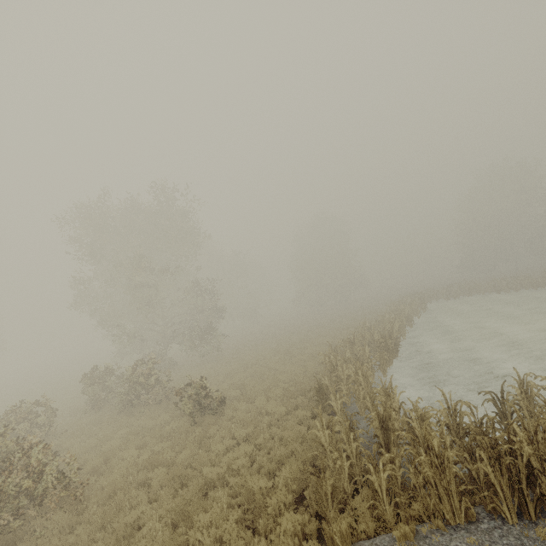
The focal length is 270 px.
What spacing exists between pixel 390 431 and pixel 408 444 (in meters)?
0.99

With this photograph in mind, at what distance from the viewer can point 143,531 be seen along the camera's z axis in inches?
261

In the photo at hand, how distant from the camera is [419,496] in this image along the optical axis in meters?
5.84

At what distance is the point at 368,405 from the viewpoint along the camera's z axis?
350 inches

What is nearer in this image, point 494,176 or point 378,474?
point 378,474

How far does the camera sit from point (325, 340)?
74.8ft

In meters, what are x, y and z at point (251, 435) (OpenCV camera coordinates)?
(-0.81, 6.05, 10.16)

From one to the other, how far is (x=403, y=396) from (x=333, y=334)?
13.7m

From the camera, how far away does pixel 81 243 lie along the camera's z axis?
76.3 ft

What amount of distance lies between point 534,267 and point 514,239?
684 centimetres

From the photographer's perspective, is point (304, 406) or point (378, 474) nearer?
point (378, 474)

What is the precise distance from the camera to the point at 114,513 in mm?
7344

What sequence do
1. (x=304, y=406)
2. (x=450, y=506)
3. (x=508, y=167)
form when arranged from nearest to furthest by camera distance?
(x=450, y=506) → (x=304, y=406) → (x=508, y=167)

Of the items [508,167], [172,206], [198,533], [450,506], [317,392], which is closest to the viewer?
[450,506]

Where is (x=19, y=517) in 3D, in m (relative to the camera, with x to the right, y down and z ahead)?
(-6.79, 6.54, 7.31)

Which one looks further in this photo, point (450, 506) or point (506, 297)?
point (506, 297)
